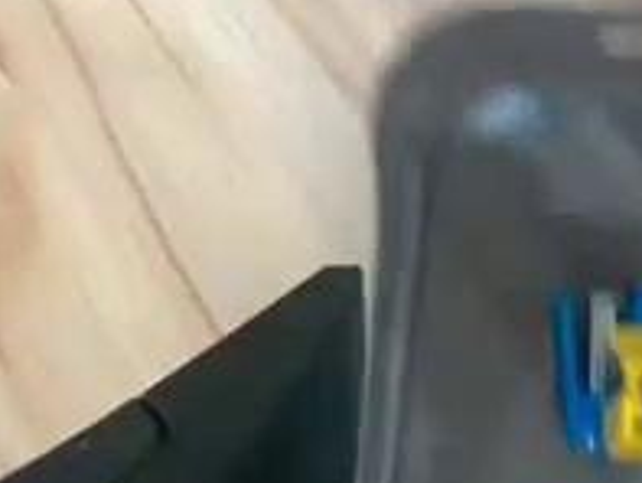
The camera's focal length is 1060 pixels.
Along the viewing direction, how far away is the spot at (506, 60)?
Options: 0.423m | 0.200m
0.200m
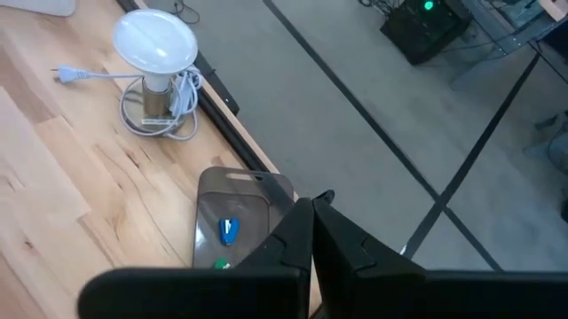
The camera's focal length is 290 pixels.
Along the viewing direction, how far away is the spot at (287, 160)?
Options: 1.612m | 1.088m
1.612m
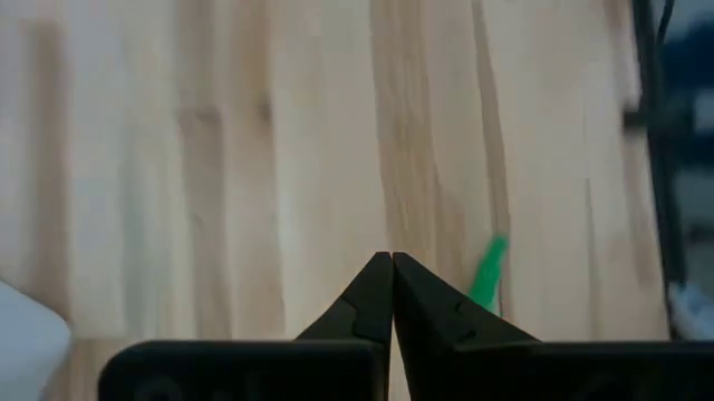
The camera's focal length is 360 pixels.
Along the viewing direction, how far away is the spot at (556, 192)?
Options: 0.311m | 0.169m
0.311m
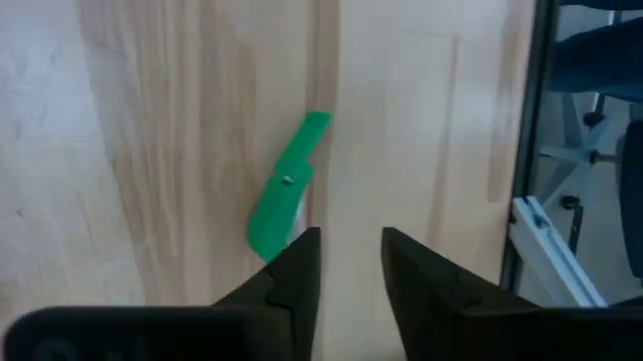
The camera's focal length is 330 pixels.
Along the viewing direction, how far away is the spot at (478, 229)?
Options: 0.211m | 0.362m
0.211m
